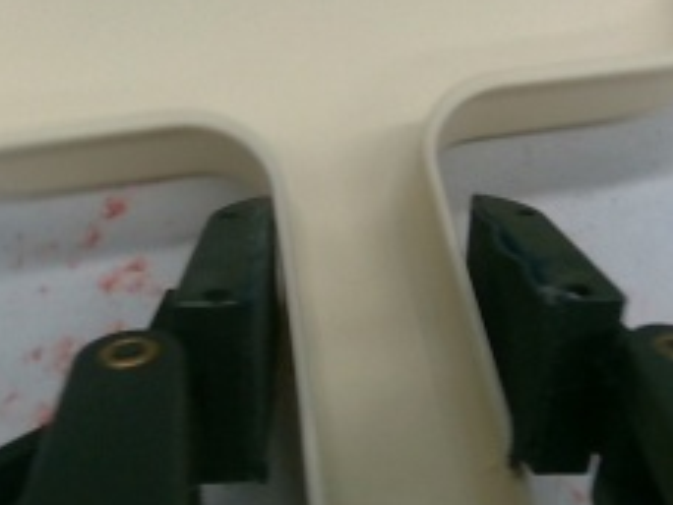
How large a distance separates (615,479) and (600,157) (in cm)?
7.5

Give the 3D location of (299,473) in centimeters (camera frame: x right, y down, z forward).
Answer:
(-0.5, 3.2, 8.9)

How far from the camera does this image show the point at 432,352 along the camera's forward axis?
9.6cm

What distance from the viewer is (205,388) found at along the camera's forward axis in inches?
2.66

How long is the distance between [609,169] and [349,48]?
0.176ft

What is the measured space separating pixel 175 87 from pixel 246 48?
0.050 feet

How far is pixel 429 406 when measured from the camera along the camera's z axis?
9.4cm

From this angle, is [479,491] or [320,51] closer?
[479,491]

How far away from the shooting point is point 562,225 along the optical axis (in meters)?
0.116

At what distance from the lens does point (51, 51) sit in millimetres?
123

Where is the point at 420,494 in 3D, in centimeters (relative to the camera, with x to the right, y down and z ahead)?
(1.2, 3.5, 9.1)

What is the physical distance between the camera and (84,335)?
0.347 feet

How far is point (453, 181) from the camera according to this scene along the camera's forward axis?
0.111m

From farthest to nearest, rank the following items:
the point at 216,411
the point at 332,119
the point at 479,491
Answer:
the point at 332,119 → the point at 479,491 → the point at 216,411

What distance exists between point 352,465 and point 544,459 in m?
0.030

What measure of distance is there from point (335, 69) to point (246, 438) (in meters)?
0.074

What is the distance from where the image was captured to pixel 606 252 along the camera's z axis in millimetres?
114

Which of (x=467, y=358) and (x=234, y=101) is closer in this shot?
(x=467, y=358)

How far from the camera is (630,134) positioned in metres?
0.125

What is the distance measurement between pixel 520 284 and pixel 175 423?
0.043m

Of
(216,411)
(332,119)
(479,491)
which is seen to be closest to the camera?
(216,411)

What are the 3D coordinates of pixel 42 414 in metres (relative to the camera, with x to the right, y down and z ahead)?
(-0.046, 0.026, 0.100)

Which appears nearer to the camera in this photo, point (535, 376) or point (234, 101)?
point (535, 376)
